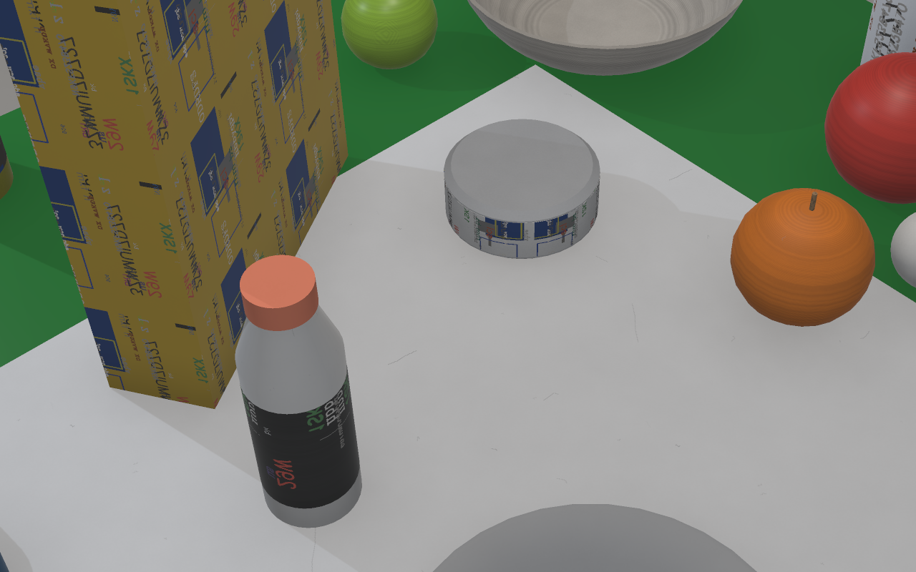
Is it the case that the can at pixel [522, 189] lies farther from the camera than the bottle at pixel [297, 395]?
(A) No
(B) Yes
(B) Yes

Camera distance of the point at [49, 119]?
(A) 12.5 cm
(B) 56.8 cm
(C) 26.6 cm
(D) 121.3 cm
(B) 56.8 cm

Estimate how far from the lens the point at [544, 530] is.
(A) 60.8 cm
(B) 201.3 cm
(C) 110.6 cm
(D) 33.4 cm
(A) 60.8 cm

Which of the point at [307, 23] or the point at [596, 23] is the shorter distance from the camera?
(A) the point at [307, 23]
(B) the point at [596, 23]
(A) the point at [307, 23]

